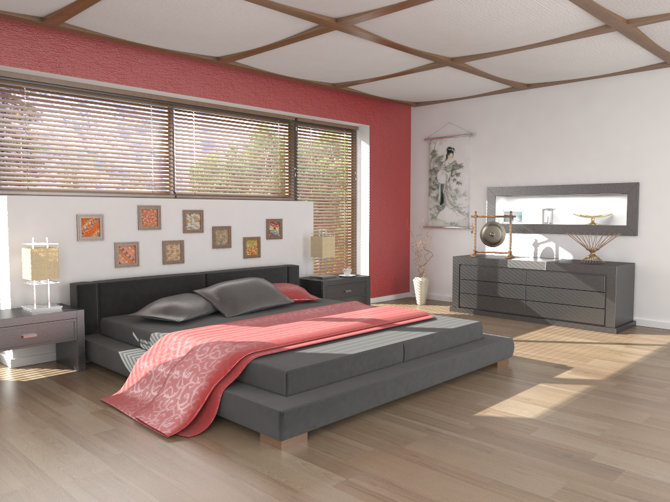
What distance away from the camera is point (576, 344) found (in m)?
4.78

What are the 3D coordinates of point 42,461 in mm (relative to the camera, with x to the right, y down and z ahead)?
(-1273, 916, 2528)

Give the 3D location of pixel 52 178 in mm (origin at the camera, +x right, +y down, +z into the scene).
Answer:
(-2198, -567, 4508)

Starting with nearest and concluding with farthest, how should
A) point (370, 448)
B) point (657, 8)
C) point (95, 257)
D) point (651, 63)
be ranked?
point (370, 448)
point (657, 8)
point (95, 257)
point (651, 63)

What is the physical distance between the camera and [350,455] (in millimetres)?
2583

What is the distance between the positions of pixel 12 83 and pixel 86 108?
21.9 inches

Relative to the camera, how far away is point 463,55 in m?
4.83

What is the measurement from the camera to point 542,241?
20.4ft

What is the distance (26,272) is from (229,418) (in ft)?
6.50

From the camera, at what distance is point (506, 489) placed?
2.27 m

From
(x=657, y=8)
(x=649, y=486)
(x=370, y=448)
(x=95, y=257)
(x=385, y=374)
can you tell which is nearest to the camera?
(x=649, y=486)

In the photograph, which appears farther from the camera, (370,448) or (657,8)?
(657,8)

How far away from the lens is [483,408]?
3.21 m

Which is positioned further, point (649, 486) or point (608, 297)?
point (608, 297)

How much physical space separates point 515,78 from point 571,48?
1005 millimetres

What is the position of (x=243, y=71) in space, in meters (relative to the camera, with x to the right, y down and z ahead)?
(-0.87, -1.69, 5.46)

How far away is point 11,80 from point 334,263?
369 centimetres

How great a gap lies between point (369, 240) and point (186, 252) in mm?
2515

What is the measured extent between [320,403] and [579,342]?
2961 mm

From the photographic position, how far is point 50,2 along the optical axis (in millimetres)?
3539

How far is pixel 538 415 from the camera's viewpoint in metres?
3.10

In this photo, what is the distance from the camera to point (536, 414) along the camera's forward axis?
3110 mm

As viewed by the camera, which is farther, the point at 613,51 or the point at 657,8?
the point at 613,51
